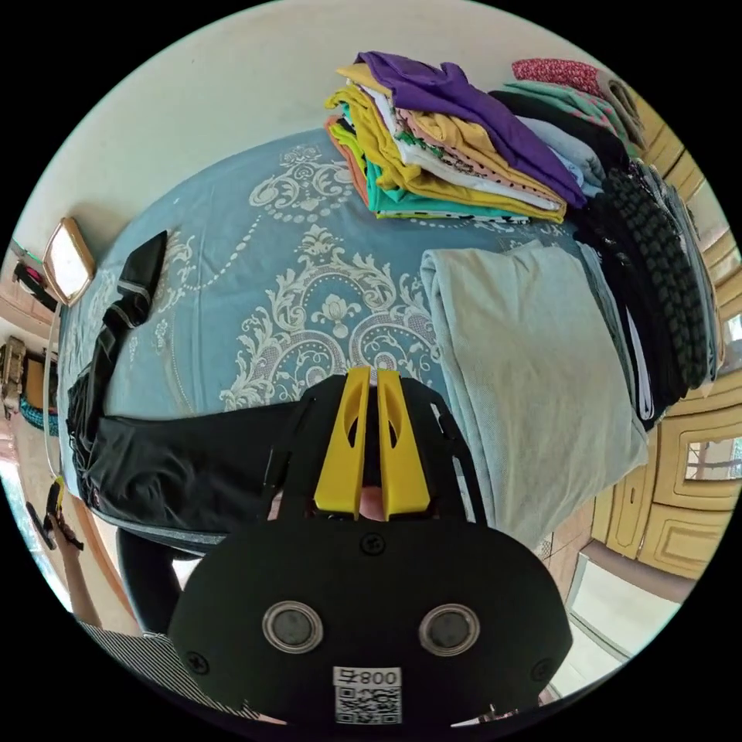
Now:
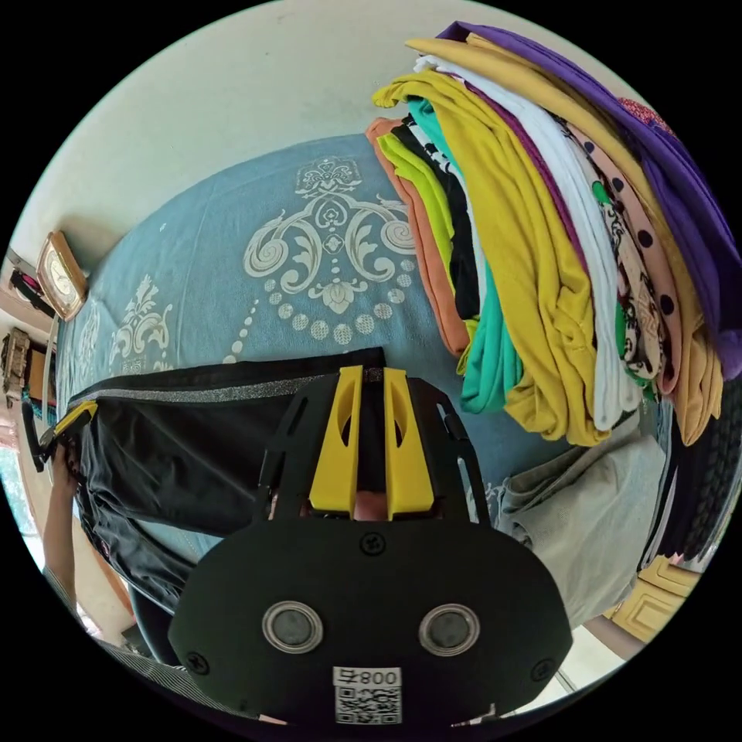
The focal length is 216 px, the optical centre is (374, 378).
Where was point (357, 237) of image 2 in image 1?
[321, 181]
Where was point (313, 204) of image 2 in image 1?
[293, 170]
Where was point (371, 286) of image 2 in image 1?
[329, 199]
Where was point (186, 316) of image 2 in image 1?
[208, 237]
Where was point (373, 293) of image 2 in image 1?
[331, 201]
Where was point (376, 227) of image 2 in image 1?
[332, 175]
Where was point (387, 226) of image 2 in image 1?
[339, 174]
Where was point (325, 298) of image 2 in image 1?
[303, 207]
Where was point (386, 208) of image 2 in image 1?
[338, 166]
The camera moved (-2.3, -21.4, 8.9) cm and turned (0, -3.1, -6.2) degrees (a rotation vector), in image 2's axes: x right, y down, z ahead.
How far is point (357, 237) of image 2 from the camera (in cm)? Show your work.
Same point in image 1: (321, 181)
Lens distortion: too large to triangulate
Estimated depth ≈ 20.8 cm
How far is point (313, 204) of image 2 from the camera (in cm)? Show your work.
Same point in image 1: (293, 170)
Lens distortion: too large to triangulate
Estimated depth ≈ 22.0 cm
